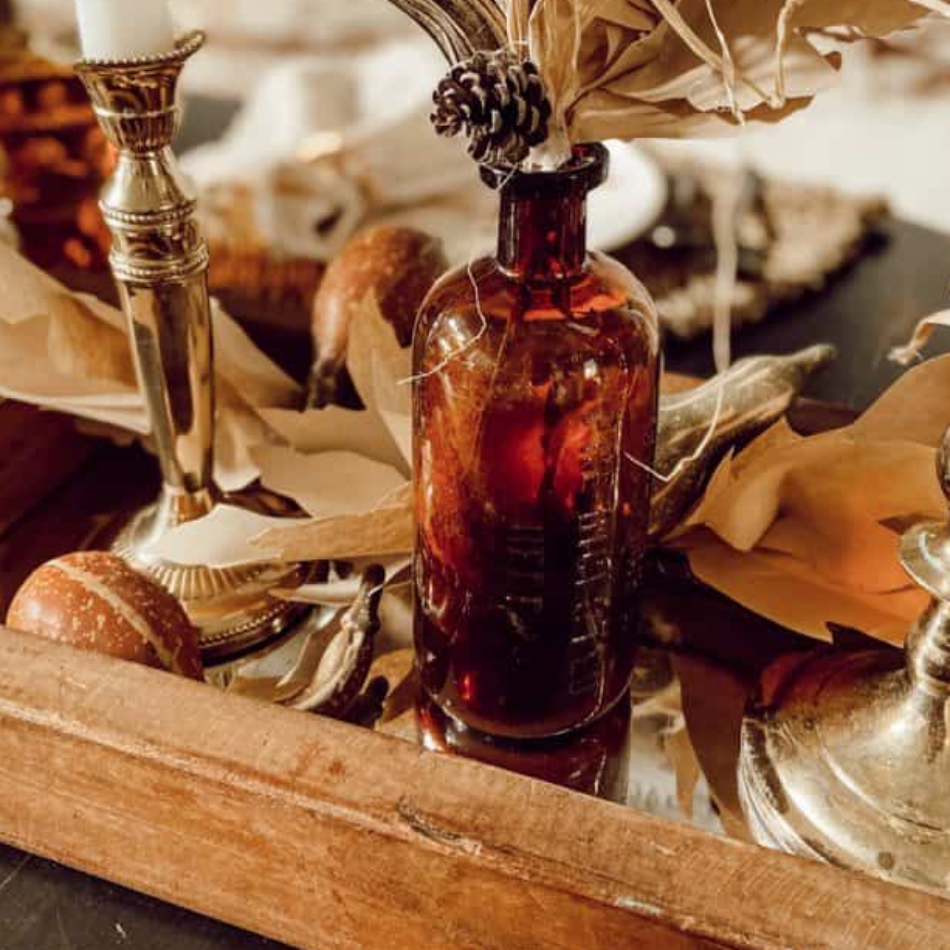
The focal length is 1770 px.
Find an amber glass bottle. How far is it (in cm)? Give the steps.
Position in the image: (532, 470)
Endpoints: (518, 736), (546, 174)
Apparent size = √((546 - 518)² + (736 - 174)²) = 563 px
Actual size ≈ 16.9 cm
Depth = focal length · actual size / apparent size = 1770 · 16.9 / 563 = 53.1 cm
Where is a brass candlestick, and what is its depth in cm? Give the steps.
Position in the image: (174, 349)
Endpoints: (130, 58), (222, 657)
Apparent size = √((222 - 130)² + (657 - 58)²) = 606 px
Actual size ≈ 20.4 cm
Depth = focal length · actual size / apparent size = 1770 · 20.4 / 606 = 59.6 cm
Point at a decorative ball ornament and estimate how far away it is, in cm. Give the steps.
Position in the image: (107, 612)
Endpoints: (24, 583), (199, 645)
Apparent size = √((199 - 24)² + (645 - 583)²) = 186 px
Actual size ≈ 5.7 cm
Depth = focal length · actual size / apparent size = 1770 · 5.7 / 186 = 54.2 cm
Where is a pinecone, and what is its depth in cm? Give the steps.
Position in the image: (493, 106)
Endpoints: (440, 82), (546, 130)
Apparent size = √((546 - 440)² + (130 - 82)²) = 116 px
Actual size ≈ 3.1 cm
Depth = focal length · actual size / apparent size = 1770 · 3.1 / 116 = 47.3 cm
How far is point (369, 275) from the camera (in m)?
0.665
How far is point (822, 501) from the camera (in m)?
0.589
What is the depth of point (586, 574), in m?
0.540
